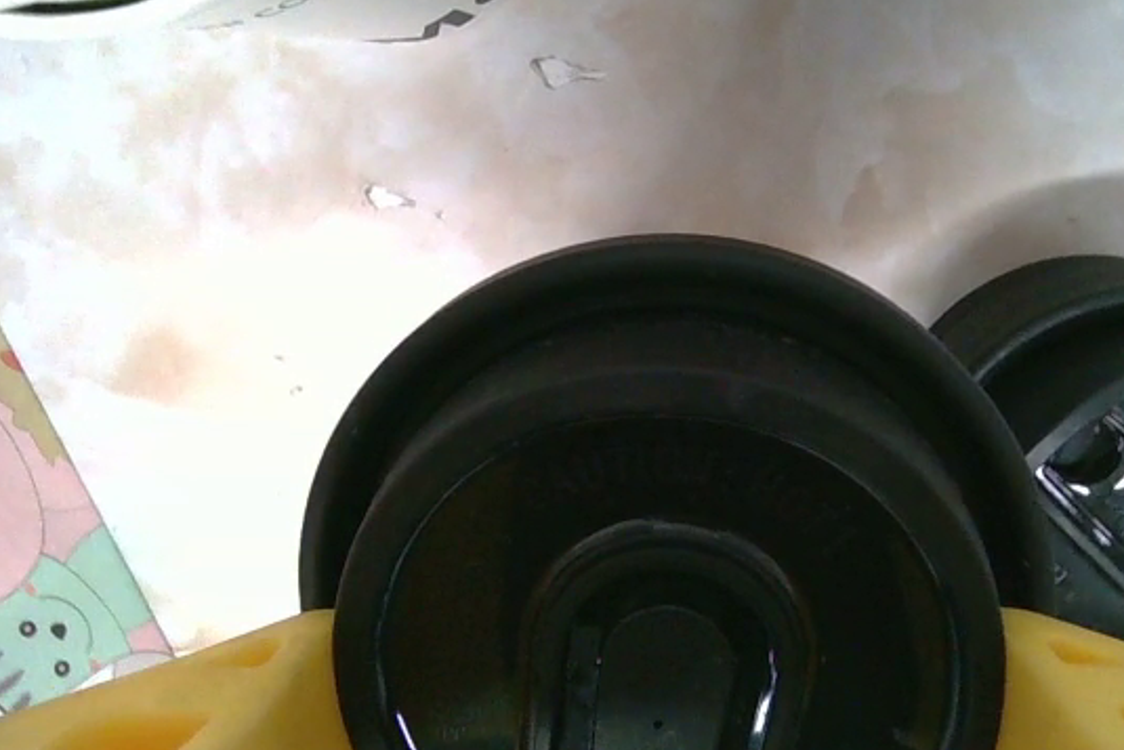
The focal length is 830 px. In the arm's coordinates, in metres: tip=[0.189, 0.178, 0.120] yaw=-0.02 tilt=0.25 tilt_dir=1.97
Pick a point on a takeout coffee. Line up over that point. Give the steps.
Takeout coffee: pixel (660, 463)
Where the gripper would land: (665, 657)
Error right in the image ≈ 0.000 m
Error up in the image ≈ 0.026 m
Image right, in the arm's axes = (cos(yaw), sin(yaw)) = (cos(-0.02), sin(-0.02)) = (1.000, -0.020)
Image up, in the arm's axes = (-sin(yaw), cos(yaw)) = (0.020, 1.000)
Move = error right × image right + error up × image up = 0.000 × (1.000, -0.020) + 0.026 × (0.020, 1.000) = (0.001, 0.026) m
Target = tip + move = (0.189, 0.178) + (0.001, 0.026) = (0.190, 0.204) m
Distance to move = √(0.001² + 0.026²) = 0.026 m
Lined up already (within 0.02 m)? 0.026 ≥ 0.02, so no
